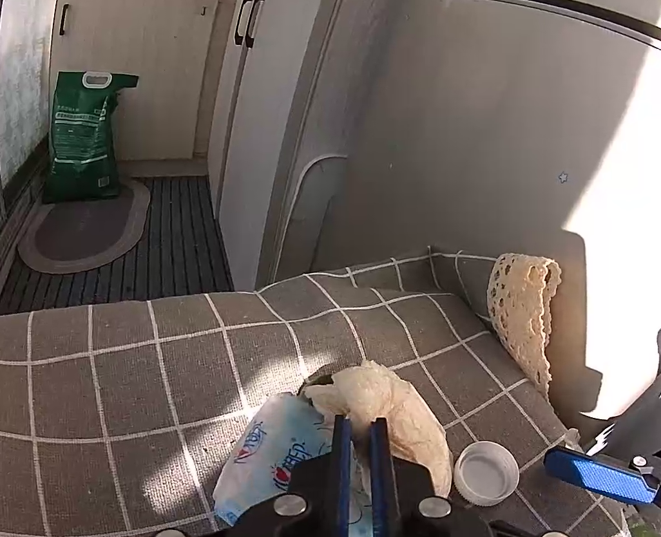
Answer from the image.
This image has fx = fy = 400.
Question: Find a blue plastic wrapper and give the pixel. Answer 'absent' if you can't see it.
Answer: (272, 454)

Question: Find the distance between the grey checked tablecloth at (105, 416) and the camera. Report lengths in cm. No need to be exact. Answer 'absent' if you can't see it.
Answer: 14 centimeters.

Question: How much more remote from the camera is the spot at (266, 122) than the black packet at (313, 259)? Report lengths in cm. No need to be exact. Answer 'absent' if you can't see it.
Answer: absent

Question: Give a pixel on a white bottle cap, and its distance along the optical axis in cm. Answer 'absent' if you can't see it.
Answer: (485, 471), 16 centimeters

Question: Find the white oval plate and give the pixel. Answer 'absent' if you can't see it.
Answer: absent

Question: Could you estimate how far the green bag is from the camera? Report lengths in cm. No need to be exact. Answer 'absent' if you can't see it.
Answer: 100 centimeters.

